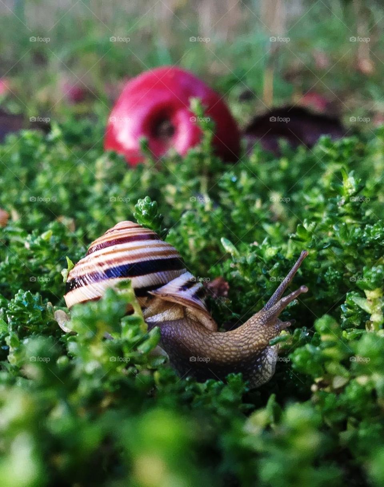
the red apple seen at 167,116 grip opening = 0.057 m
